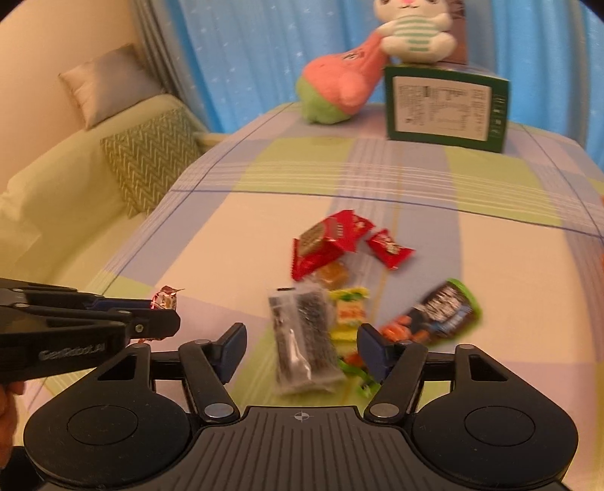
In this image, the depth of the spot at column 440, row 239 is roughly 25.5 centimeters.
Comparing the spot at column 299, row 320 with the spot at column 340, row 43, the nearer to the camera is the spot at column 299, row 320.
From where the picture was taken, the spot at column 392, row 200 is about 30.6 centimeters away.
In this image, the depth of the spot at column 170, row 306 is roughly 18.2 centimeters.
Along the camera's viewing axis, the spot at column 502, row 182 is 29.9 centimeters out.
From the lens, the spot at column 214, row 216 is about 34.6 centimeters away.
